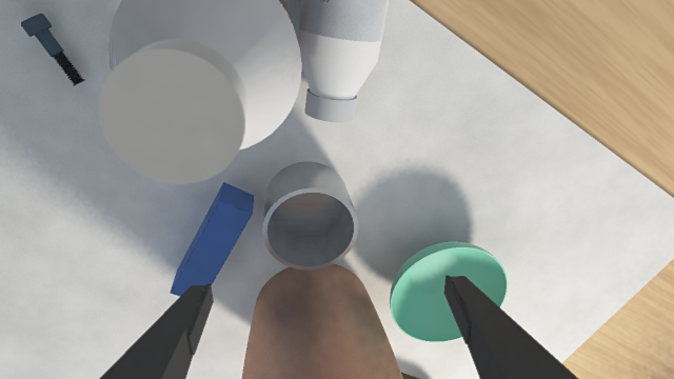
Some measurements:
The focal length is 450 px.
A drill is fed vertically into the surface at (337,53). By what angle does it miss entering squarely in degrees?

9°

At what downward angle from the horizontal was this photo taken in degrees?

62°

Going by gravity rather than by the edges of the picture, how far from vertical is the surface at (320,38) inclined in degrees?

56°

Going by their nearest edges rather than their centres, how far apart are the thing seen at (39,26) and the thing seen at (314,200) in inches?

5.0 inches

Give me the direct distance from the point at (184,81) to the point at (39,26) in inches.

8.1 inches

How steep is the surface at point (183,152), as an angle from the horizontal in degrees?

0°

